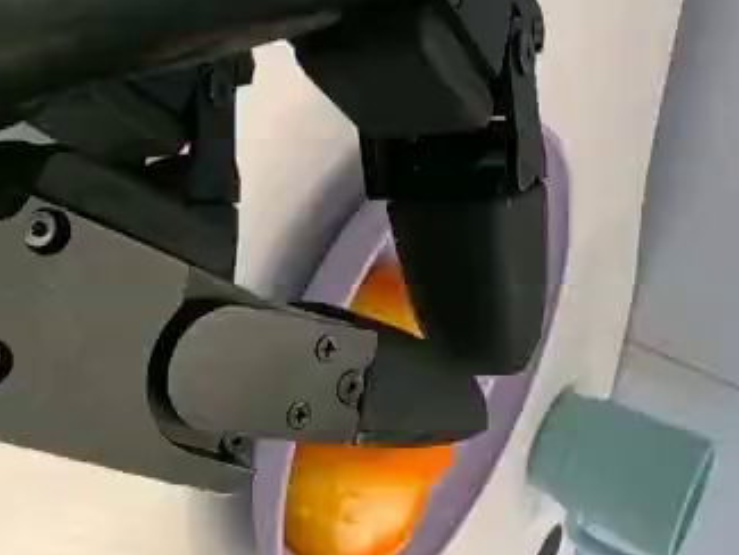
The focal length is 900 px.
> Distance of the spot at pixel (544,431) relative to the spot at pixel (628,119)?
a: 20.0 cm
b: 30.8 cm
a
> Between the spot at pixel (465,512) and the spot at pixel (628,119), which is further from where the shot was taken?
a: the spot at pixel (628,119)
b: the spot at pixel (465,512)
a
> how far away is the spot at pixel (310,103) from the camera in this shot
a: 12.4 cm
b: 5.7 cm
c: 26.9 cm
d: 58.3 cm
c
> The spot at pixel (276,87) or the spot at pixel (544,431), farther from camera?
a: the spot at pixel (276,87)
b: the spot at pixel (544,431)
b
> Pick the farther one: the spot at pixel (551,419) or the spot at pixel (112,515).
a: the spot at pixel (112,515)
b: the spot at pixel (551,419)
b
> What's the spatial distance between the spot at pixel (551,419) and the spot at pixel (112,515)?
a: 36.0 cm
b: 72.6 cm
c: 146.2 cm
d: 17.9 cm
a
